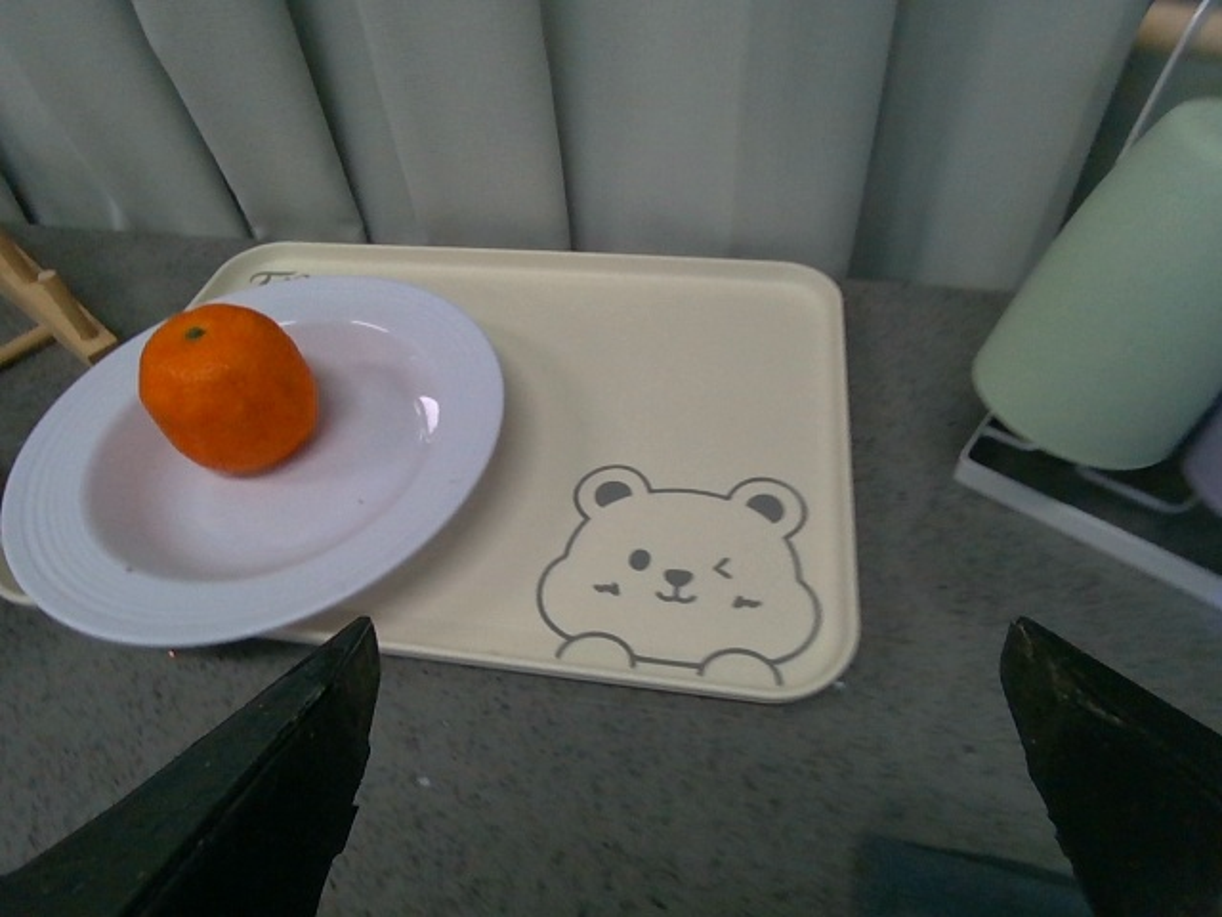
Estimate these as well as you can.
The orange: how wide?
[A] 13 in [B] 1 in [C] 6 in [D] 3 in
[D] 3 in
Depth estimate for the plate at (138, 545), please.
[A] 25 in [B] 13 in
[B] 13 in
